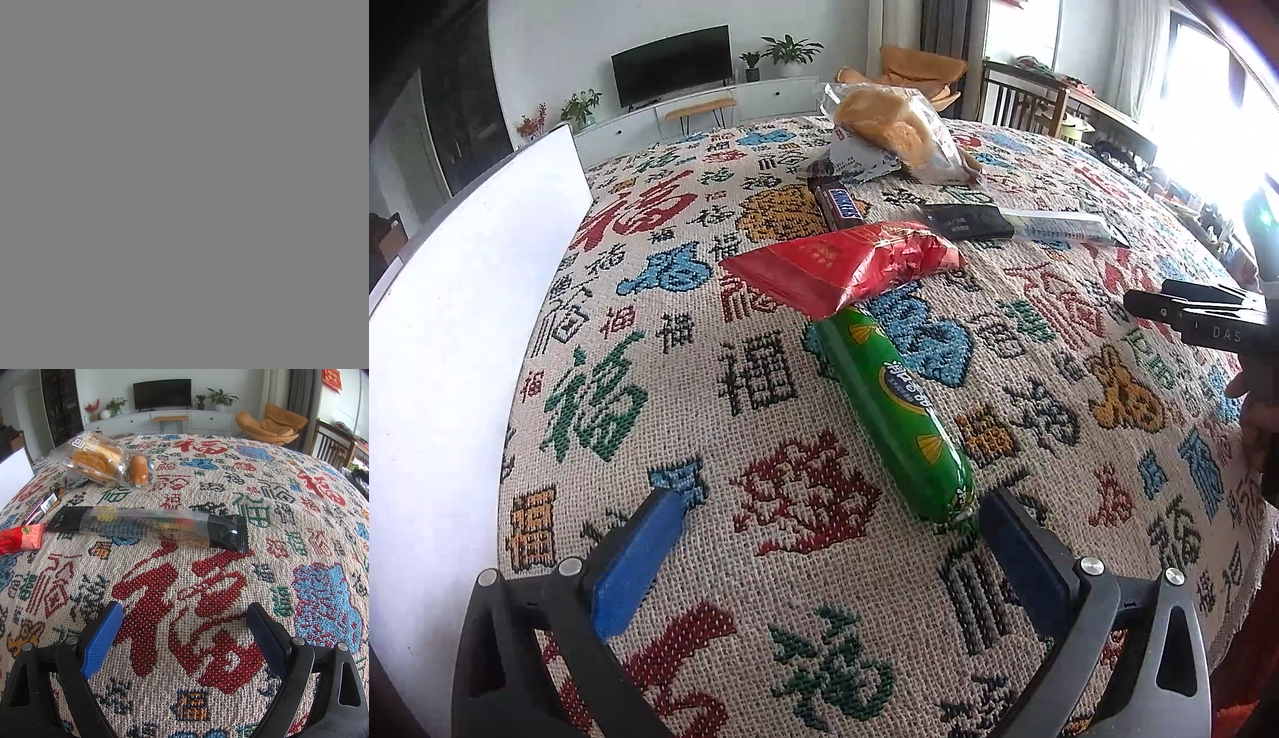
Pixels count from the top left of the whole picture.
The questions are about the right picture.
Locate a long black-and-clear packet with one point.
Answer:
(1018,222)

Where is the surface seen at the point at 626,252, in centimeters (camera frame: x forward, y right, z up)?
(19.7, -13.8, 9.4)

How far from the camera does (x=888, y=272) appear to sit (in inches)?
5.27

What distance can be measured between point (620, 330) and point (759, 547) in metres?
0.130

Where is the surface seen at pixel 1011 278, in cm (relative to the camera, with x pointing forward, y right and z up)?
(17.6, 10.5, 6.4)

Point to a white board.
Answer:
(460, 317)

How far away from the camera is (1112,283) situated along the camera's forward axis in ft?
0.612

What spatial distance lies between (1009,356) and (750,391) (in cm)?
11.5

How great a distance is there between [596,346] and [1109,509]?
24.9 centimetres

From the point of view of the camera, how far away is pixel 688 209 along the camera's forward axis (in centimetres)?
22.7

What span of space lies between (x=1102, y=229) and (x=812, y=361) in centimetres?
27.8

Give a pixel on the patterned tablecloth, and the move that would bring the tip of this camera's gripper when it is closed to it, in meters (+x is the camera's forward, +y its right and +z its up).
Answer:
[767, 386], offset (0.006, -0.024, 0.036)

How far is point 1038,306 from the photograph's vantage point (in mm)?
165

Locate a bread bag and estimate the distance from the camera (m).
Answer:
[897, 128], 0.200 m

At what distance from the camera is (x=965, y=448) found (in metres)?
0.121

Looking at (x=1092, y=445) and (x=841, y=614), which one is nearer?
(x=841, y=614)

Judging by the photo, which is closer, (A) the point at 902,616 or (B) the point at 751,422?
(A) the point at 902,616

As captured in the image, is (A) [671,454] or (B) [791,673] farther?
(A) [671,454]

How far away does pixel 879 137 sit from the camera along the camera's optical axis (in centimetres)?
20.9

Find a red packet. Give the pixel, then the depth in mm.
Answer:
(841, 263), 114 mm

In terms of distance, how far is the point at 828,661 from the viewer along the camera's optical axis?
0.081 m

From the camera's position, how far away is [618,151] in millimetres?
1746

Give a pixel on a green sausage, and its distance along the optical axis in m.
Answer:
(895, 413), 0.106 m
